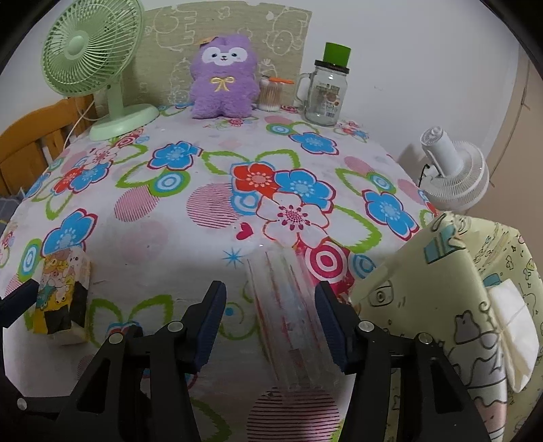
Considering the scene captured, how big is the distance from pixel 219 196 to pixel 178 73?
16.66 inches

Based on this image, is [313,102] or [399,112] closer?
[313,102]

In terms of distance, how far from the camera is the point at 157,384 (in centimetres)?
4.5

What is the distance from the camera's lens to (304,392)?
101 millimetres

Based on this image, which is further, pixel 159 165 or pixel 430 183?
pixel 430 183

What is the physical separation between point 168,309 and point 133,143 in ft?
0.963

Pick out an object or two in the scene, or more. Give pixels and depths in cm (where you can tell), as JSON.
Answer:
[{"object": "pale green tissue cover", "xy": [451, 306]}, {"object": "plush", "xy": [222, 80], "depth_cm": 30.7}, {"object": "clear plastic sleeve", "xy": [288, 323]}]

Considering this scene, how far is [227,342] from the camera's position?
117mm

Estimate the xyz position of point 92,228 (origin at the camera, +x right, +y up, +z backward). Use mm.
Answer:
(-178, 4, -155)

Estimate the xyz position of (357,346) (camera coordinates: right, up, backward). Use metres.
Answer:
(0.034, -0.044, -0.067)

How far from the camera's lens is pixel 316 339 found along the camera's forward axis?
4.93 inches

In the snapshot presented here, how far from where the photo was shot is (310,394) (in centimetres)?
10.0

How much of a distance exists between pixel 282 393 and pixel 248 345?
38 mm

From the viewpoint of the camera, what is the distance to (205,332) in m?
0.078

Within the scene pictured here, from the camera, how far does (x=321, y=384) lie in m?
0.104

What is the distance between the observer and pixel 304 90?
416 mm

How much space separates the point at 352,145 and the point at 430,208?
181 millimetres

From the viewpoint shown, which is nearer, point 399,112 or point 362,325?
point 362,325
